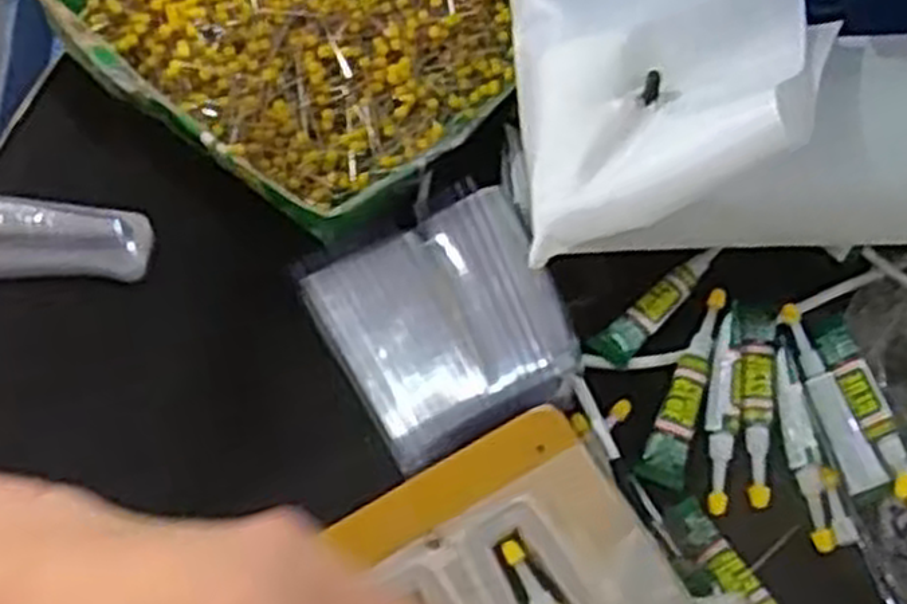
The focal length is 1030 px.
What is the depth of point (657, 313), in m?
0.441
